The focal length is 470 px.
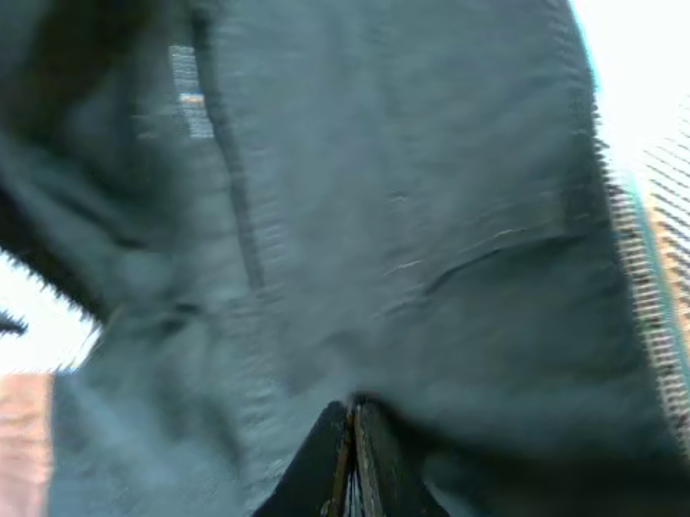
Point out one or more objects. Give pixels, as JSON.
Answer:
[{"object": "sewn tag", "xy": [191, 92]}]

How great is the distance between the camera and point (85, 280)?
0.402 ft

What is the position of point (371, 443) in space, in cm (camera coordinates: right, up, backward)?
(0.4, -2.9, -7.4)

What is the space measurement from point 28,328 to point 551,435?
12.3cm

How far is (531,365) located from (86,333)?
10.7cm

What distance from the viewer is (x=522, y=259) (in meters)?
0.093

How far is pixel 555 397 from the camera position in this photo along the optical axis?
8.7 centimetres

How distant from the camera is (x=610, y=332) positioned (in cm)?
8.3

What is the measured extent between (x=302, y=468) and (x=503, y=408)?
0.149 feet

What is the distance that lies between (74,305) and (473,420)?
0.323ft

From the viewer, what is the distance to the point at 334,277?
0.404ft

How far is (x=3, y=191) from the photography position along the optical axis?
0.116 metres

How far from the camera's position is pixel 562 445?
0.285ft

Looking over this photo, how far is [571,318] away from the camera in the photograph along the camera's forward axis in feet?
0.283

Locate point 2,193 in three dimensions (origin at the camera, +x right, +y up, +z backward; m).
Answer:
(-0.085, 0.016, -0.116)
